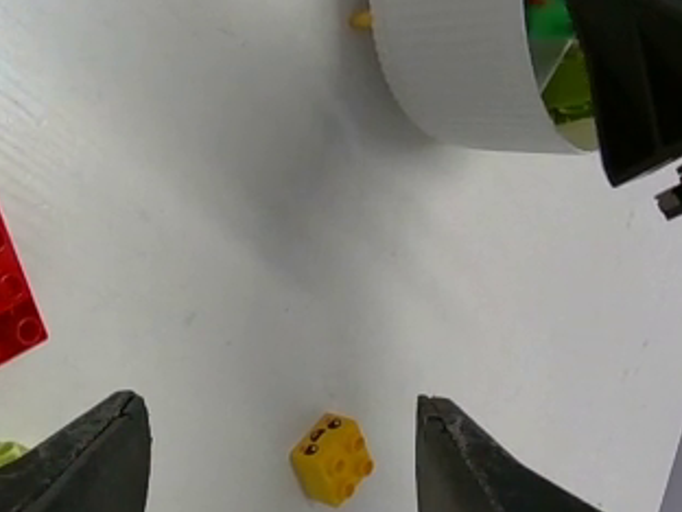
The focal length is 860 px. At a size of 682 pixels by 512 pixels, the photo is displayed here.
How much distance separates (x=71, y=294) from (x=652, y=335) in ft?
1.937

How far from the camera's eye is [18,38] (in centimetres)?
28.5

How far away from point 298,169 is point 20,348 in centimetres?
16.1

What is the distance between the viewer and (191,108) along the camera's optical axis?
1.127 ft

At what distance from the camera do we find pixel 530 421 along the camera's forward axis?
0.597 m

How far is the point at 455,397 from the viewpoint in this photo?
20.41 inches

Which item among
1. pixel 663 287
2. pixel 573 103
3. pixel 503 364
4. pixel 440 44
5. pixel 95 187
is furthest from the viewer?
pixel 663 287

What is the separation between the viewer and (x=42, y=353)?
30.1 centimetres

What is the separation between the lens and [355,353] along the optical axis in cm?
43.8

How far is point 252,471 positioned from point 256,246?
0.342 feet

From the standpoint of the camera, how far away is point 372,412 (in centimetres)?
45.5

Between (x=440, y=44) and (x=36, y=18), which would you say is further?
(x=440, y=44)

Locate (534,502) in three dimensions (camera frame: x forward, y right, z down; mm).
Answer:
(93, 21, 27)

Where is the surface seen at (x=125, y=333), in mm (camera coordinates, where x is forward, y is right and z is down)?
(329, -83, 30)

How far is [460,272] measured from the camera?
50.7 cm

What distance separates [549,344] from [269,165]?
0.308m

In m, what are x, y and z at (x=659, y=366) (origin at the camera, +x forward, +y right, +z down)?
(0.782, 0.289, 0.101)

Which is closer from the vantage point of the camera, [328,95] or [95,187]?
[95,187]

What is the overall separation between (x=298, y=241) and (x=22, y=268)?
138 millimetres

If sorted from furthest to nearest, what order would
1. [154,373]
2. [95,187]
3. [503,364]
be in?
[503,364], [154,373], [95,187]

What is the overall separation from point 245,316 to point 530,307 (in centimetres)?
26.3

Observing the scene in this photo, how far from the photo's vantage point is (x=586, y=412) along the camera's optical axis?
0.670 metres

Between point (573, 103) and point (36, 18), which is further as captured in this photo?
point (573, 103)
